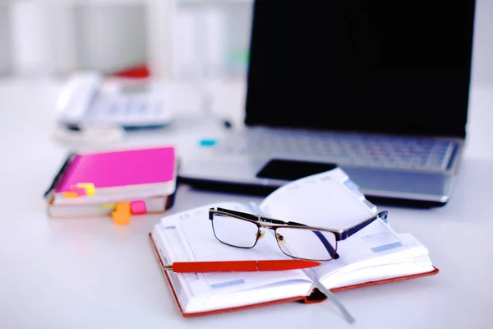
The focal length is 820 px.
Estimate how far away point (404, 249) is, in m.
0.763
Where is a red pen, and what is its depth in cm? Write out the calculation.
Position in the image: (240, 266)
Endpoints: (164, 267), (319, 264)
Size in the image = sqrt((319 - 164)**2 + (267 - 264)**2) = 155 px
Real size ~ 14.1 cm
Depth = focal length * real size / size in the image = 820 * 14.1 / 155 = 74.6 cm
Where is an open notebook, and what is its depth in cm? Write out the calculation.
Position in the image: (286, 284)
Endpoints: (160, 262), (412, 235)
Size in the image = sqrt((412 - 160)**2 + (262 - 235)**2) = 253 px
Real size ~ 24.0 cm
Depth = focal length * real size / size in the image = 820 * 24.0 / 253 = 77.8 cm
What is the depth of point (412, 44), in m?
1.114
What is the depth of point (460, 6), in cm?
107.8
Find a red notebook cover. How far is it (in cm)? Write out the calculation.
Position in the image: (306, 300)
Endpoints: (171, 290), (437, 271)
Size in the image = sqrt((437 - 171)**2 + (290 - 271)**2) = 267 px
Real size ~ 24.3 cm
Depth = focal length * real size / size in the image = 820 * 24.3 / 267 = 74.6 cm
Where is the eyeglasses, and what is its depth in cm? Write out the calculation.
Position in the image: (283, 234)
Endpoints: (212, 227), (384, 220)
Size in the image = sqrt((384 - 212)**2 + (227 - 220)**2) = 172 px
Real size ~ 16.7 cm
Depth = focal length * real size / size in the image = 820 * 16.7 / 172 = 79.6 cm
